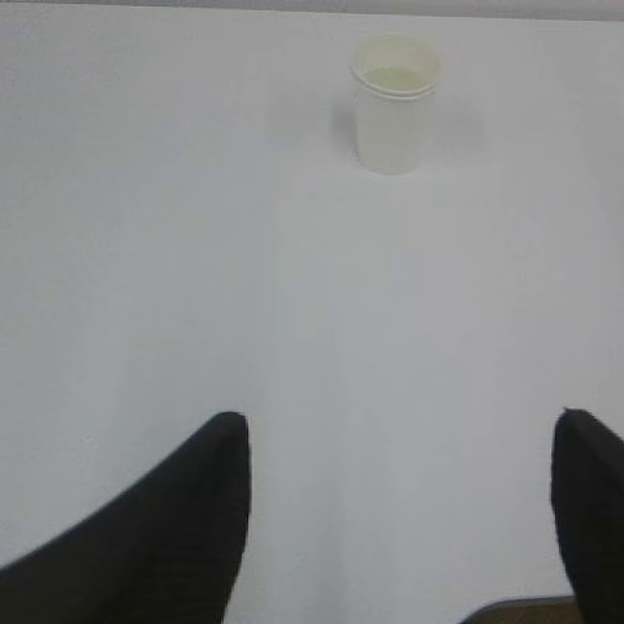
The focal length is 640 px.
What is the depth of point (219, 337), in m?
0.413
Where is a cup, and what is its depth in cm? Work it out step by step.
Pixel: (394, 68)
Edge pixels: (395, 34), (395, 173)
Span in pixels = 173 − 34 = 139 px
True span ≈ 10.3 cm
Distance = focal length × true span / span in pixels = 640 × 10.3 / 139 = 47.4 cm
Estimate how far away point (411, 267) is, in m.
0.462
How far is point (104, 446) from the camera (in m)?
0.364
